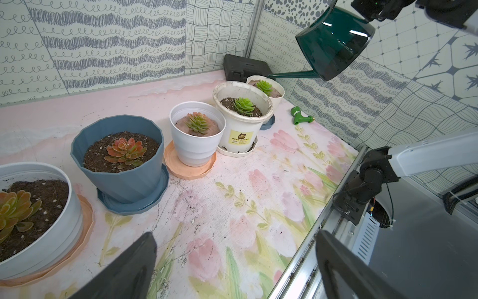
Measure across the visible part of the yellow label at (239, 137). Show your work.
True size: about 6.0 cm
Edges: (229, 137), (250, 138)
Size in the image = sqrt((250 - 229)^2 + (138 - 137)^2) = 21 px
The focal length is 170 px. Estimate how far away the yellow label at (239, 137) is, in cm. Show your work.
Depth = focal length * true size / size in the image = 170 * 6.0 / 21 = 48.6 cm
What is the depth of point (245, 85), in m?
0.511
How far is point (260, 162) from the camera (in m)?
0.514
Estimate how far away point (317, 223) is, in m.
0.424
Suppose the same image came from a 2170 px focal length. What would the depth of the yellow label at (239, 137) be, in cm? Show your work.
Depth = focal length * true size / size in the image = 2170 * 6.0 / 21 = 620.0 cm
